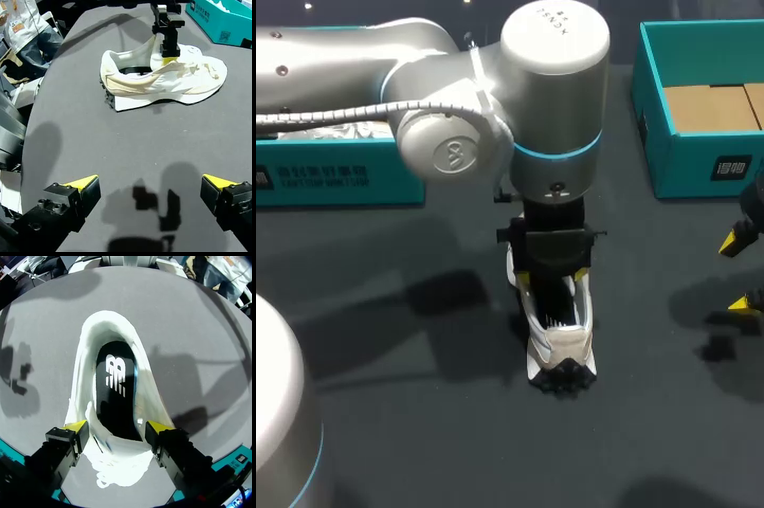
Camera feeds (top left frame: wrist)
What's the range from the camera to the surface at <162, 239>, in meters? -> Estimated at 0.185 m.
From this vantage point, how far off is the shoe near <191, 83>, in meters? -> 0.251 m from the camera.
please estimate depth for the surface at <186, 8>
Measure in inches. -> It's roughly 19.8 in from the lens.
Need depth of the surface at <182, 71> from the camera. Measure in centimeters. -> The depth is 23.6 cm.
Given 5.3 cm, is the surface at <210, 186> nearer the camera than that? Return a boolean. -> false
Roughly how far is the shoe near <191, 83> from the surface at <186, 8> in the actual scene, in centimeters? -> I get 61.3 cm.
